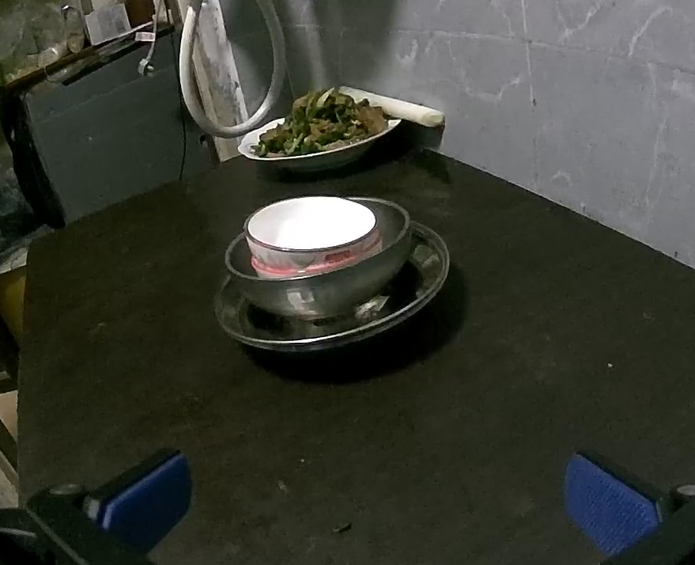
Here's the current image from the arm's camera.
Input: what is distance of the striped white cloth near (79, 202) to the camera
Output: I don't see a striped white cloth.
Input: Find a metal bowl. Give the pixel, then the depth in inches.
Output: (319, 282), 13.8 in
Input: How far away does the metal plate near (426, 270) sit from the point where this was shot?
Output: Approx. 15.7 in
